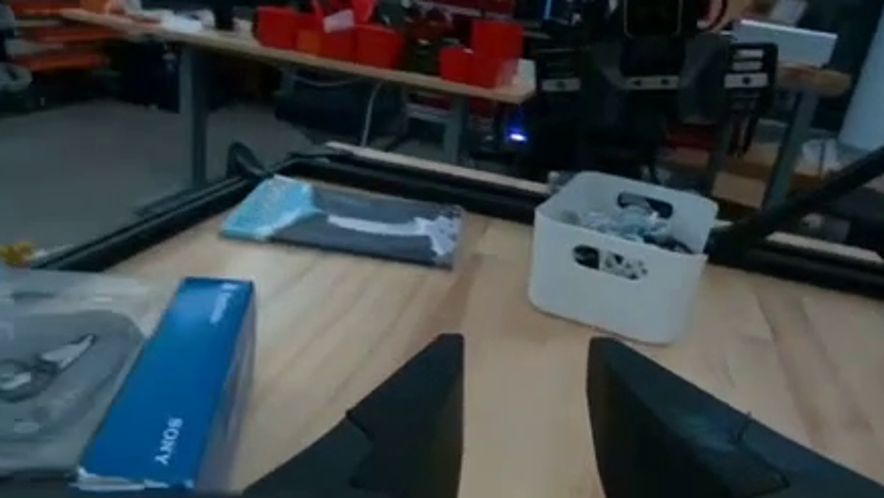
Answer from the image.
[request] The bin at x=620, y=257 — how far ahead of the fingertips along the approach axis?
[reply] about 37.7 centimetres
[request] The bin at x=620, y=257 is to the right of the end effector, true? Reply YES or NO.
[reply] YES
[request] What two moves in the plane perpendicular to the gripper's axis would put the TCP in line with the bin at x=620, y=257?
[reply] right: 10.0 centimetres / down: 11.6 centimetres
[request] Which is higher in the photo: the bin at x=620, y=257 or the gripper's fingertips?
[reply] the bin at x=620, y=257
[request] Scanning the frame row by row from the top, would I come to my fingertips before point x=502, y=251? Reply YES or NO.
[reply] NO
